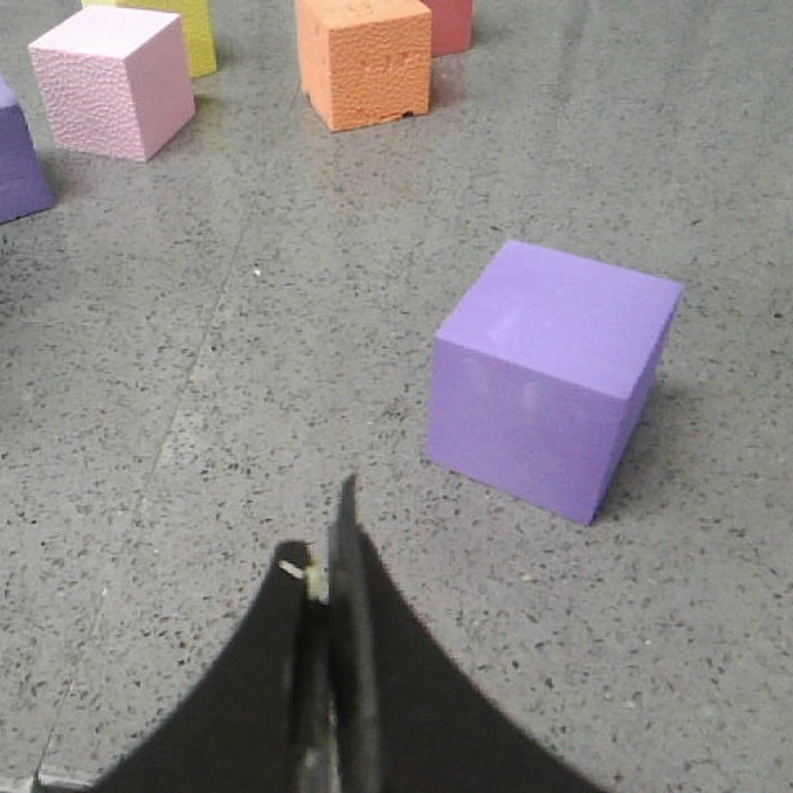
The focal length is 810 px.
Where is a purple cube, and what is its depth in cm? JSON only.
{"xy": [549, 347], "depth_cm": 24.4}
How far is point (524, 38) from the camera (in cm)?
55.6
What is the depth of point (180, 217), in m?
0.42
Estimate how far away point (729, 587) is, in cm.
25.0
